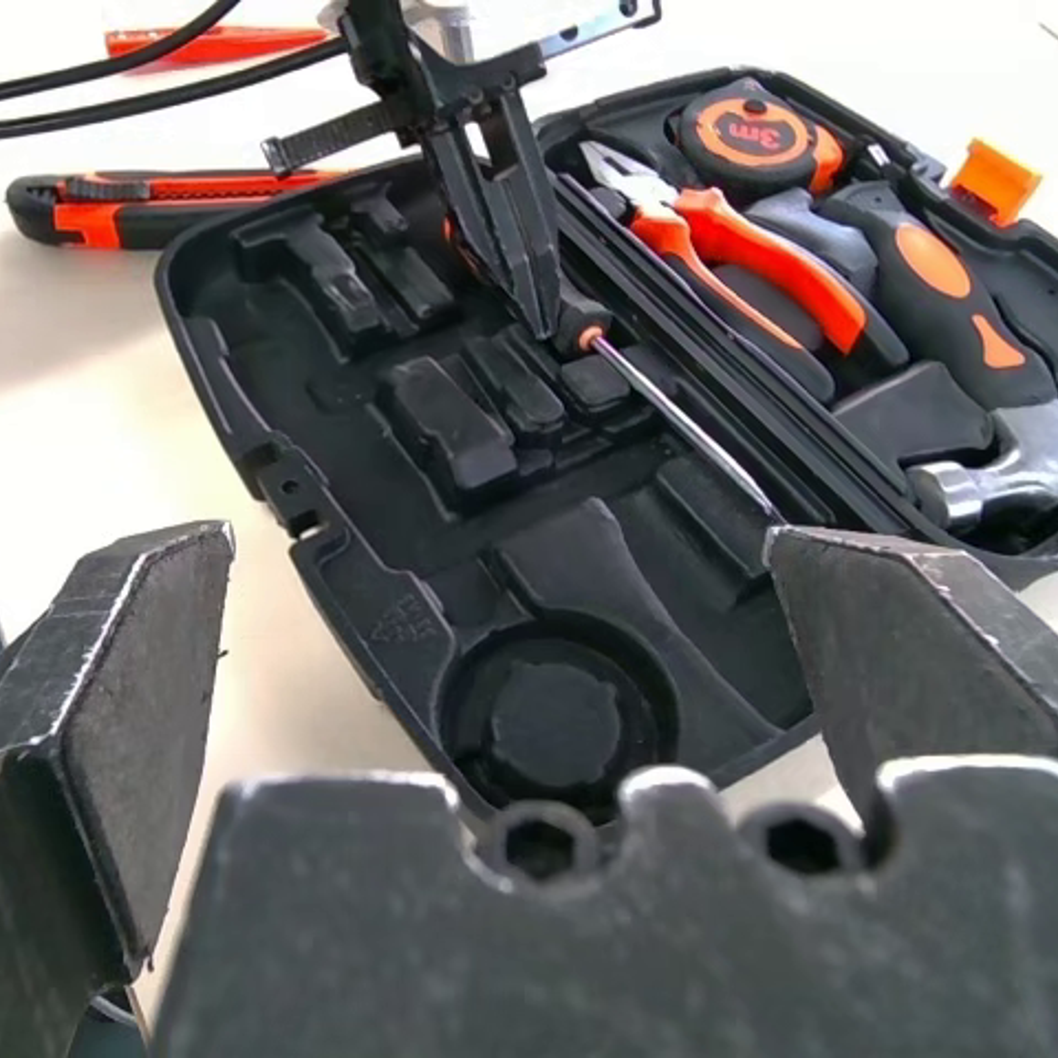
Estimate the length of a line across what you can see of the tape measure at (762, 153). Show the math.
Physical span ≈ 6.1 cm
Edge pixels: (691, 103), (819, 193)
Span in the image = √((819 - 691)² + (193 - 103)²) = 156 px
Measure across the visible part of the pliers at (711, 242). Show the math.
Physical span ≈ 13.5 cm
Edge pixels: (582, 152), (893, 369)
Span in the image = √((893 - 582)² + (369 - 152)²) = 379 px
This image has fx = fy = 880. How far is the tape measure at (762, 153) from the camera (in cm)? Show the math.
Distance = focal length · physical span / span in the image = 880 · 6.1 / 156 = 34.4 cm
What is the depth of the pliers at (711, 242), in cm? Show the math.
Distance = focal length · physical span / span in the image = 880 · 13.5 / 379 = 31.3 cm
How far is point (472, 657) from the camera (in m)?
0.215
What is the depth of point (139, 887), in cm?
6.9
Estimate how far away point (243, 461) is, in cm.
24.2
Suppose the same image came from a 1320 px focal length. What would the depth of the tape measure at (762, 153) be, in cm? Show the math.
Distance = focal length · physical span / span in the image = 1320 · 6.1 / 156 = 51.6 cm
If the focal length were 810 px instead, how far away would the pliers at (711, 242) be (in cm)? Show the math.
Distance = focal length · physical span / span in the image = 810 · 13.5 / 379 = 28.9 cm
